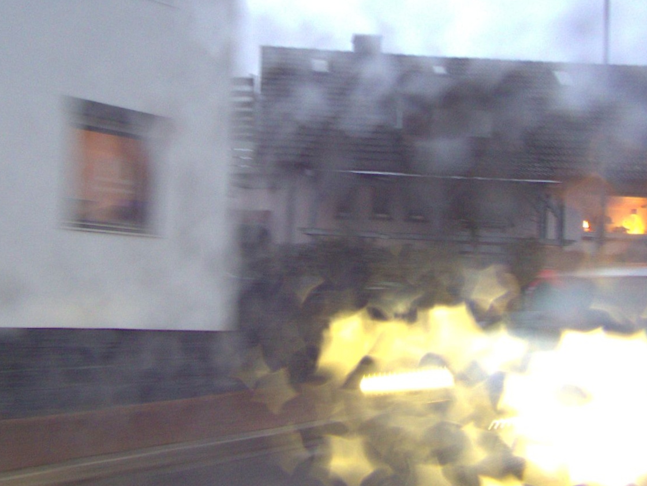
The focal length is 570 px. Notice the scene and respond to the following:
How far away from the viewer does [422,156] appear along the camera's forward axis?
54.8ft

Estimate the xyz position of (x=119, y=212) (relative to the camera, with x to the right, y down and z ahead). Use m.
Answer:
(-2.24, -0.32, 6.05)

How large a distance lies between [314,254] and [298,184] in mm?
4978

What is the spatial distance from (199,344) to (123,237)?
1.48 metres

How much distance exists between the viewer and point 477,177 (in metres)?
14.0

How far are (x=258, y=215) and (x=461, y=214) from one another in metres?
5.55

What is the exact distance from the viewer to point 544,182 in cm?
1595

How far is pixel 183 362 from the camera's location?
20.5 feet

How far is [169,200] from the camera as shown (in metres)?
6.23

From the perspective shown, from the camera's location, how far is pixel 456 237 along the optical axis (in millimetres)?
15107

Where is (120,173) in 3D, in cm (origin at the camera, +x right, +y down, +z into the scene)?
(-240, -79, 656)

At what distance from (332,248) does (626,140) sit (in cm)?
1187

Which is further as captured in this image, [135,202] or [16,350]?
[135,202]

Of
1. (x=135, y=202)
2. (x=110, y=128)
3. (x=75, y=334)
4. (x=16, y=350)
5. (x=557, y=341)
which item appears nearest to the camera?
(x=557, y=341)

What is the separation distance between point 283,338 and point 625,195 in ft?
48.7

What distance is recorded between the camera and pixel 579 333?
448 cm

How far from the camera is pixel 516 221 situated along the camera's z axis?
1745 centimetres

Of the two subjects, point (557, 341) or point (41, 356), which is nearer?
point (557, 341)

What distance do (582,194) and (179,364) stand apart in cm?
1520

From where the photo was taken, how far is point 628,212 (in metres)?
22.0

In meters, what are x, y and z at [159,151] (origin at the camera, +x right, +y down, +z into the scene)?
(-1.82, -0.97, 6.19)

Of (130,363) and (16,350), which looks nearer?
(16,350)

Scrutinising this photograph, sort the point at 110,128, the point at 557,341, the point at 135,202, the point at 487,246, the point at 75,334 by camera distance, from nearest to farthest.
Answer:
the point at 557,341
the point at 75,334
the point at 110,128
the point at 135,202
the point at 487,246
